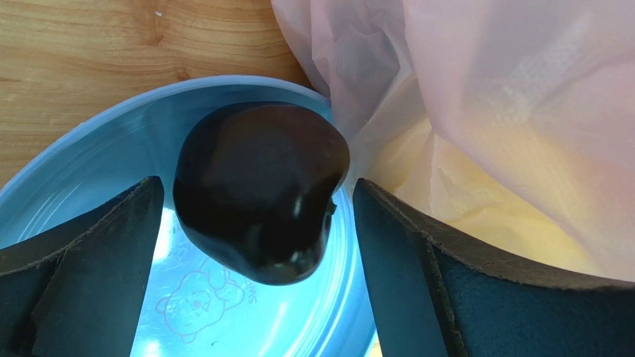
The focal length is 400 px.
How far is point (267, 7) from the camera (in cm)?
17.2
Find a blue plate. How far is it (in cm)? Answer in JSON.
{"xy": [214, 315], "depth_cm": 18.6}
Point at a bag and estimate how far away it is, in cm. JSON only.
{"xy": [462, 21], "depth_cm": 9.9}
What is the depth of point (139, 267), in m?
0.122
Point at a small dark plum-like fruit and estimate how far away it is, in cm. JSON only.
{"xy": [263, 158], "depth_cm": 11.8}
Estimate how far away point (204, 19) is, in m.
0.158
